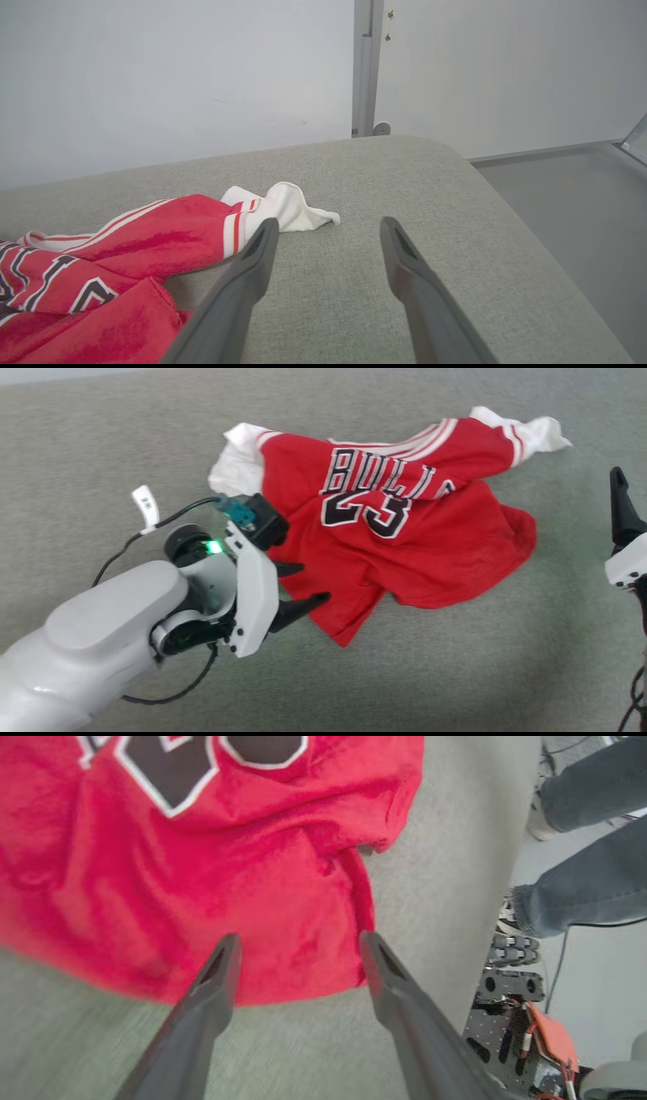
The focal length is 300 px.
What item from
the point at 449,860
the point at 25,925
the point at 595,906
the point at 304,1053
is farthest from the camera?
the point at 595,906

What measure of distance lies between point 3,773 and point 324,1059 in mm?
209

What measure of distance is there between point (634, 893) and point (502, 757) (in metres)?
0.55

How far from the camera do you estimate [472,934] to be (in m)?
0.25

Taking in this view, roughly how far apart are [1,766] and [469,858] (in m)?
0.29

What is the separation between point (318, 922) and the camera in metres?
0.17

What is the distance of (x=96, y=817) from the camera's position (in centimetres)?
12.2

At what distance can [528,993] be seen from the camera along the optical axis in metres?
0.55

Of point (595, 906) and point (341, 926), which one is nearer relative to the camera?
point (341, 926)

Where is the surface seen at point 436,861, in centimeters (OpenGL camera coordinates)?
(8.6, 4.3, -23.1)

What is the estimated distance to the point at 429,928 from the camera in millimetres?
222

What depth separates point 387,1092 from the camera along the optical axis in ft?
0.65

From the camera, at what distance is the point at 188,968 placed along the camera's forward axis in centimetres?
14.1

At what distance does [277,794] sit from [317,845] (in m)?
0.04

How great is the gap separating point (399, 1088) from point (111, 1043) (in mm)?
170

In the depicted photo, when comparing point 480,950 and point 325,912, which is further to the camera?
point 480,950

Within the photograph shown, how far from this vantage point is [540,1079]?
1.846ft

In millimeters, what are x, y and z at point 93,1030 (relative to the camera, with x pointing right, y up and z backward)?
(-102, -50, -127)

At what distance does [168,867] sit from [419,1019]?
12.5 centimetres

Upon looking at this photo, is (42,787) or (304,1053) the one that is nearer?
(42,787)

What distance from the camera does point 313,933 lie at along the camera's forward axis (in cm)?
17.1

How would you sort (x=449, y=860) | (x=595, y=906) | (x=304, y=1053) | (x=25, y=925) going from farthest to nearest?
1. (x=595, y=906)
2. (x=449, y=860)
3. (x=304, y=1053)
4. (x=25, y=925)

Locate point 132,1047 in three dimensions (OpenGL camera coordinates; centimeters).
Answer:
(-8.7, -5.9, -13.3)
